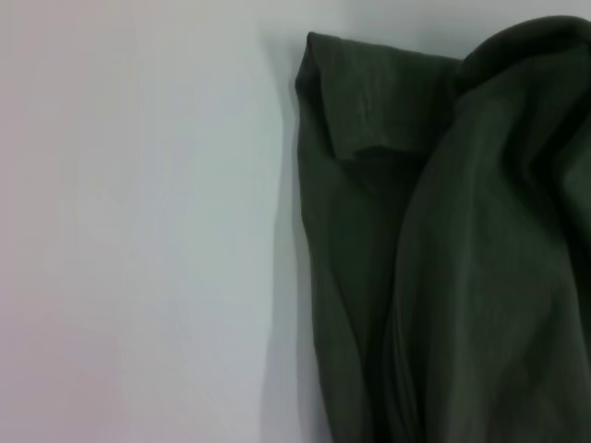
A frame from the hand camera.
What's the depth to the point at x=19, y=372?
around 176 mm
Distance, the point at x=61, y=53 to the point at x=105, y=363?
around 110 mm
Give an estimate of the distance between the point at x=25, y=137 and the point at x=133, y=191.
around 39 mm
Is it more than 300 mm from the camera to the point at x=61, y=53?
no
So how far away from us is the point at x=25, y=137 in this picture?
around 194 mm
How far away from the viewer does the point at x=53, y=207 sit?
around 191 mm
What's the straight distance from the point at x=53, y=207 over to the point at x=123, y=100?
around 46 mm
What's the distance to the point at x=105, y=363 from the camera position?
around 185 mm
